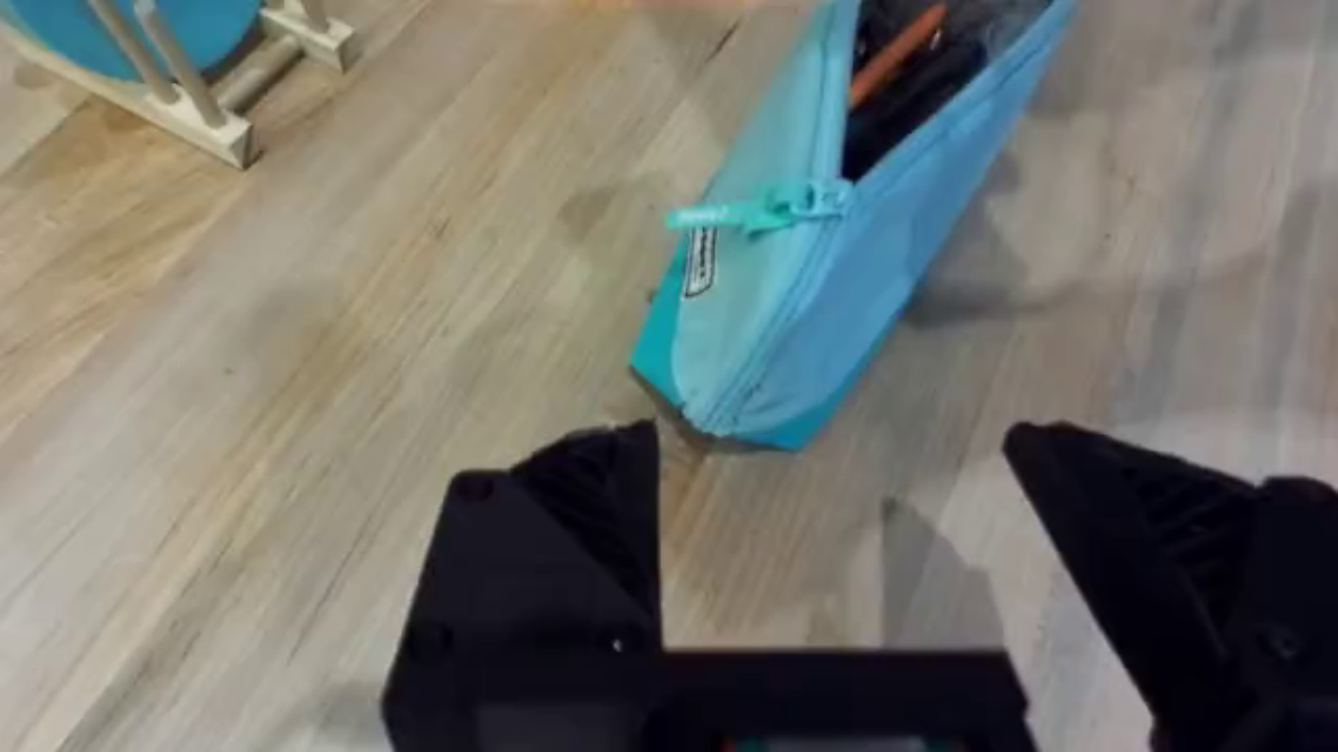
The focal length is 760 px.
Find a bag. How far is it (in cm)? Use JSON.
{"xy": [805, 249], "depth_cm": 22.8}
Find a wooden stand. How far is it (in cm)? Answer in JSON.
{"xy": [182, 107], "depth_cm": 31.9}
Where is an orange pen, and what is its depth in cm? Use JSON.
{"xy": [881, 69], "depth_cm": 32.2}
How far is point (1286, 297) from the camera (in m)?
0.348
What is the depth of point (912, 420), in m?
0.308
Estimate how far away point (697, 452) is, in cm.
29.5
